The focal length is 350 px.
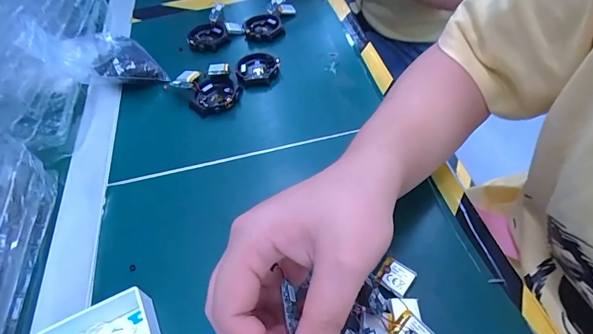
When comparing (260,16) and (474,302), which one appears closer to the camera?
(474,302)

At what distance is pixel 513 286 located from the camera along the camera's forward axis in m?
0.241

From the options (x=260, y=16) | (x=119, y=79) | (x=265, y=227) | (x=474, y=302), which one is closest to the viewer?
(x=265, y=227)

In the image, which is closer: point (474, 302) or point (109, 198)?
point (474, 302)

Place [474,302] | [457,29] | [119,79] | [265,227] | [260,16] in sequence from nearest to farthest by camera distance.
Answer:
[265,227] < [474,302] < [457,29] < [119,79] < [260,16]

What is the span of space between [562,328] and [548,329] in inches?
2.59

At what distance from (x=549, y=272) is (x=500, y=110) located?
0.448 feet

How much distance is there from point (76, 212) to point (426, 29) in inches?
23.53

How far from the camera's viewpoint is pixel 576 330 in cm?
26.3

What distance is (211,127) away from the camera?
38.4cm

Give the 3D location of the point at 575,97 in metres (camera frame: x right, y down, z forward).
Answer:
(0.178, -0.044, 0.225)

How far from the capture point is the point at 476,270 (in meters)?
0.250

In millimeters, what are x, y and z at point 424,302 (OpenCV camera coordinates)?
(86, 91, 237)

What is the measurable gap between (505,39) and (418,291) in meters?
0.190

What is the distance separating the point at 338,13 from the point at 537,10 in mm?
283

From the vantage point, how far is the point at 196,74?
40.0cm

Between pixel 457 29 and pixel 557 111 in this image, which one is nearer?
pixel 557 111

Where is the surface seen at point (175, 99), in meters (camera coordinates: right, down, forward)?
(-0.135, -0.075, 0.394)

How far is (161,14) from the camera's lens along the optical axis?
1.710 feet

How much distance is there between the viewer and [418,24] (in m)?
0.621

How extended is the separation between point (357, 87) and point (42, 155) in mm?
324

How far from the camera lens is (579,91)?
0.724 feet

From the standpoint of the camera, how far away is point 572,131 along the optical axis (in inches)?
9.11
